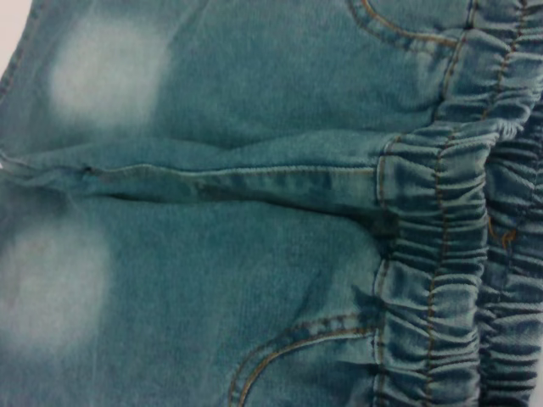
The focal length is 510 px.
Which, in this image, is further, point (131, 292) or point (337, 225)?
point (131, 292)

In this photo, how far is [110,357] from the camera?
1.024ft

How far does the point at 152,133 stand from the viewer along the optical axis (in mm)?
351

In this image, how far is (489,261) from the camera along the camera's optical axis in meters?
0.20

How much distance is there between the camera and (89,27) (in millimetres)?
440

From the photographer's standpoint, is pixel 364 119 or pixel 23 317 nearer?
pixel 364 119

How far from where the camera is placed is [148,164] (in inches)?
12.36

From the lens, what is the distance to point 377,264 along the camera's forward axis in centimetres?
21.5

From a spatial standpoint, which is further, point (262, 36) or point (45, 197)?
point (45, 197)

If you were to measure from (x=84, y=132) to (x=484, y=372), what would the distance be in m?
0.33

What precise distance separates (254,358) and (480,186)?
126 millimetres

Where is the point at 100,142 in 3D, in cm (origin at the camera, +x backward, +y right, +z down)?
(-34.5, -11.8, -4.2)

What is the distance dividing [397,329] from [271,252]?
0.07m

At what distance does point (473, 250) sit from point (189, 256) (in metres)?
0.15

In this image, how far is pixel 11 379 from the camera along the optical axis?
1.214 feet

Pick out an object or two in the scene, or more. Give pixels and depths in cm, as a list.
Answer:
- puckered waistband (433,255): 20.5 cm

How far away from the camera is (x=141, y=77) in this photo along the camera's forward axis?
14.85 inches

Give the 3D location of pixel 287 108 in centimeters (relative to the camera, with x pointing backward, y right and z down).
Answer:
(-28.7, 0.5, -5.4)
